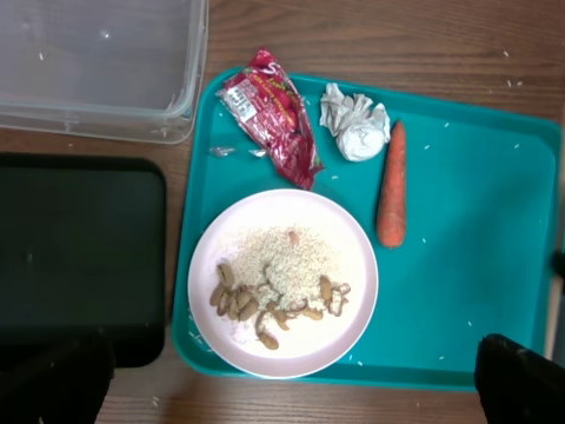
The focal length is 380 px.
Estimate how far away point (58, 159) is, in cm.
35.7
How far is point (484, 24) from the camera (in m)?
0.419
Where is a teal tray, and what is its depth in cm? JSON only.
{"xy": [465, 275], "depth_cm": 42.1}
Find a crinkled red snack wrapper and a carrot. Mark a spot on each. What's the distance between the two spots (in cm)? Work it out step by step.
Crinkled red snack wrapper: pixel (259, 94), depth ≈ 36.7 cm
Carrot: pixel (392, 206), depth ≈ 38.2 cm
Difference in the image plane ≈ 17.0 cm
Depth difference = 38.2 - 36.7 = 1.5 cm
Distance = √(difference in the image plane² + depth difference²) = √(17.0² + 1.5²) = 17.1 cm
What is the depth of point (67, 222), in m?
0.359
